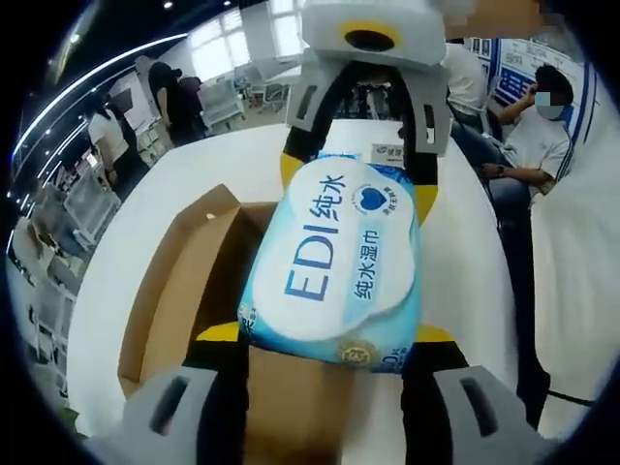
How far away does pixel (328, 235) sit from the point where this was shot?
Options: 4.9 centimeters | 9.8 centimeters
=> 9.8 centimeters
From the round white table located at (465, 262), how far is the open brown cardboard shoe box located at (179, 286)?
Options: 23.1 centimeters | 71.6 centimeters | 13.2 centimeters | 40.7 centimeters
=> 40.7 centimeters
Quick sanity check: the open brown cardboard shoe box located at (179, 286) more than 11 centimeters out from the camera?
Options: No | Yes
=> Yes
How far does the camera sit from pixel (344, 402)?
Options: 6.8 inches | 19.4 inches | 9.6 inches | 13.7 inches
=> 6.8 inches
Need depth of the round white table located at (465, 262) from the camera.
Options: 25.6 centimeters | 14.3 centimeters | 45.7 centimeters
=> 25.6 centimeters
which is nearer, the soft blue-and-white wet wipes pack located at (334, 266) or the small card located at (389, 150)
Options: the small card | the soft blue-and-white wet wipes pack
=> the soft blue-and-white wet wipes pack
